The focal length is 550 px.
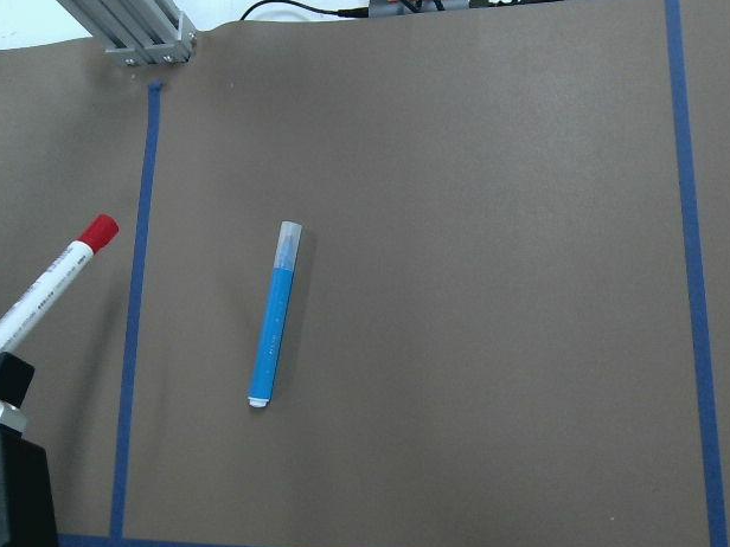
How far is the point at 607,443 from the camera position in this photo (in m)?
0.349

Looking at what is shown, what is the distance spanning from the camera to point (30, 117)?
1.546ft

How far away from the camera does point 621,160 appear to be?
38.3 centimetres

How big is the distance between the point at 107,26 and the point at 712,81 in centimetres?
44.4

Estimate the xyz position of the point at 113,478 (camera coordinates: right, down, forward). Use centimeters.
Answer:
(-18.2, 14.9, 39.5)

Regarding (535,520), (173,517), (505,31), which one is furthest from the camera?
(505,31)

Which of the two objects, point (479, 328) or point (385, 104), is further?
point (385, 104)

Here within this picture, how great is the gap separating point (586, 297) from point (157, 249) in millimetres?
319

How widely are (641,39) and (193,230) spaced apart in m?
0.364

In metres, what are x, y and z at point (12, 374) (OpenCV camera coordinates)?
(-0.194, 0.056, 0.301)

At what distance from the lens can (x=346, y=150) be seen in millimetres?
418

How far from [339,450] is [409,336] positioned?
9.1 cm

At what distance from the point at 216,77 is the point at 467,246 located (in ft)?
0.813

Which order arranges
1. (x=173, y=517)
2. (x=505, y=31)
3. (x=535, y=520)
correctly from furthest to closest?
(x=505, y=31)
(x=173, y=517)
(x=535, y=520)

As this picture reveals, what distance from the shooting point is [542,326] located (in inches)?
14.55

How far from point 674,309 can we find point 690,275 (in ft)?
0.084

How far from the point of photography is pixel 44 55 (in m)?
0.481

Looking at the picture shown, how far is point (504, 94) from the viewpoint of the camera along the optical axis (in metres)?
0.406

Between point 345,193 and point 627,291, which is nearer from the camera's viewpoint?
point 627,291

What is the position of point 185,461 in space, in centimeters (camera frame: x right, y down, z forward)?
(-12.8, 13.4, 39.0)

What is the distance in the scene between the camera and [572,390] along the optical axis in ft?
1.176

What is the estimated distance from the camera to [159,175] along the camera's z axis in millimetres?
439

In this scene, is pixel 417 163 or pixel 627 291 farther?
pixel 417 163
